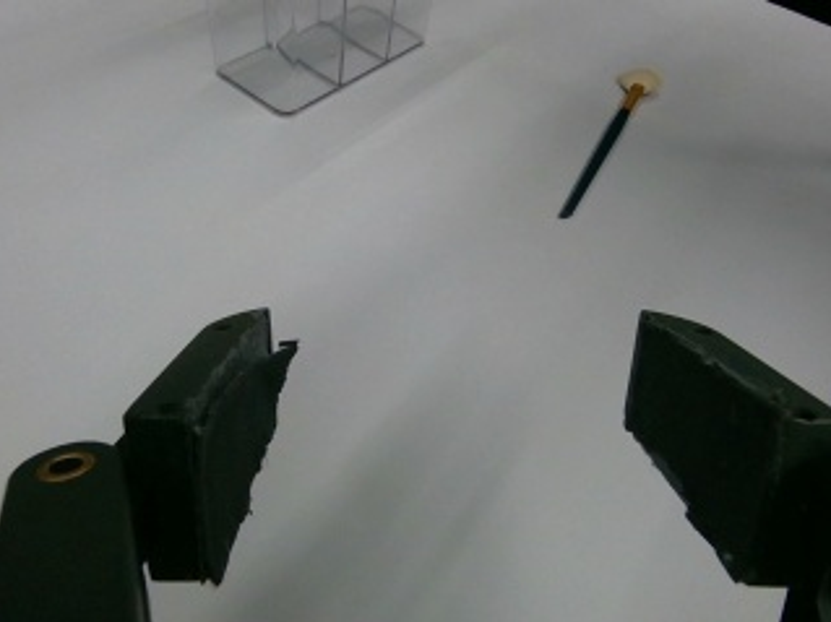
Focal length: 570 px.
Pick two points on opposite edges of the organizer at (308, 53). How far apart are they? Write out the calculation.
True span ≈ 10.5 cm
Edge pixels: (214, 58), (394, 58)
Span in pixels = 394 - 214 = 180 px
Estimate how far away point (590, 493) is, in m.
0.209
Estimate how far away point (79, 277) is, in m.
0.230
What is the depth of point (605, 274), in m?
0.273
